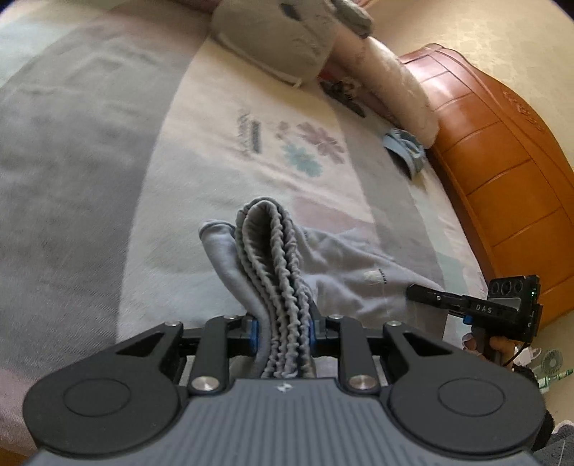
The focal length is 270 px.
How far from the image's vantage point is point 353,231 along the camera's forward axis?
368mm

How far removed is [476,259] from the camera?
837 millimetres

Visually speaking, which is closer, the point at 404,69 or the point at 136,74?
the point at 136,74

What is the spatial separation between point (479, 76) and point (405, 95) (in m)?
0.733

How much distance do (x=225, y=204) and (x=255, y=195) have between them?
44 millimetres

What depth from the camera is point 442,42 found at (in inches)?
48.19

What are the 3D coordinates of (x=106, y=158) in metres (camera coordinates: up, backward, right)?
(0.074, -0.189, -0.156)

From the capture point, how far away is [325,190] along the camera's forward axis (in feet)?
1.238

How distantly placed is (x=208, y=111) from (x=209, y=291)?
0.235 metres

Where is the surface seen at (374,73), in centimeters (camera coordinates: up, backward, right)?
(56.3, -72.5, 29.8)

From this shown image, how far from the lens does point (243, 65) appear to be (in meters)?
0.441

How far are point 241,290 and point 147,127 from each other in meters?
0.213

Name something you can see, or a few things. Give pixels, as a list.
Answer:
- grey garment [352,272]

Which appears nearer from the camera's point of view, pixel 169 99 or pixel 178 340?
pixel 178 340

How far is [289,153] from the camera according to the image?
0.371m

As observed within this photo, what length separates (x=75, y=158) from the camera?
0.169m

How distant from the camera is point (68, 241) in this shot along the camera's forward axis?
0.475 feet

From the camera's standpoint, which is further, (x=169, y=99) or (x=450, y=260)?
(x=450, y=260)
